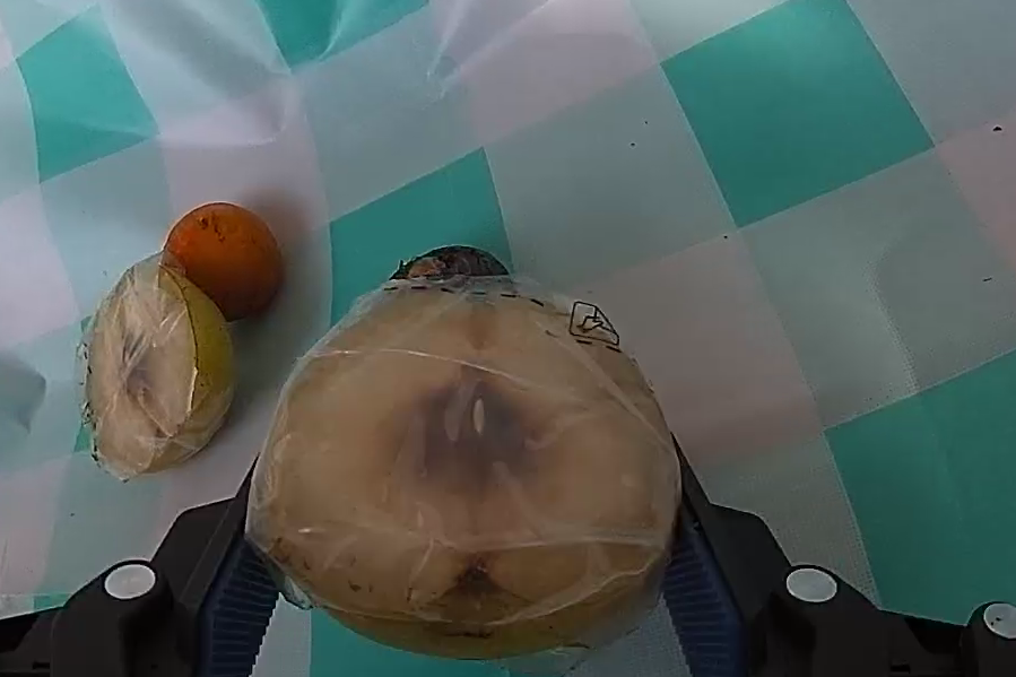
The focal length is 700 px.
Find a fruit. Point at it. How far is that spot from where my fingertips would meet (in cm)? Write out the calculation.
Where the fingertips would meet: at (475, 467), depth ≈ 12.9 cm
Fruit: at (224, 246), depth ≈ 19.7 cm
Ahead = object depth − fingertip depth = 19.7 − 12.9 = 6.8 cm
Right of the fingertips ≈ -7.4 cm
Down from the fingertips ≈ -4.5 cm
Total distance = √(ahead² + right² + down²) = √(6.8² + (-7.4)² + (-4.5)²) = 11.0 cm
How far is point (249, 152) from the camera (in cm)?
23.4
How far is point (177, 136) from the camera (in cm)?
23.4
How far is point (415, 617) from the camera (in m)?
0.08
